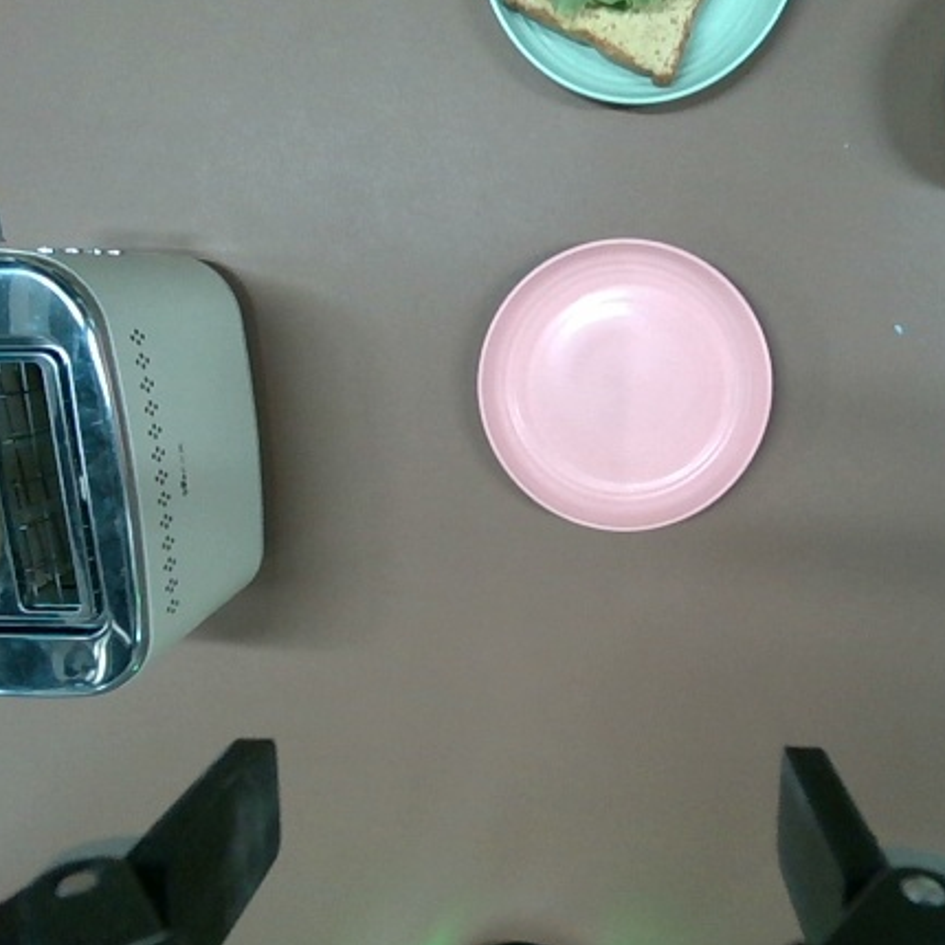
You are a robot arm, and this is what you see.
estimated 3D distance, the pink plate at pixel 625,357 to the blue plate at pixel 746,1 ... 23.6 cm
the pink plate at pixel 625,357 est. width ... 20.0 cm
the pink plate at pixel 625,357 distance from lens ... 59.5 cm
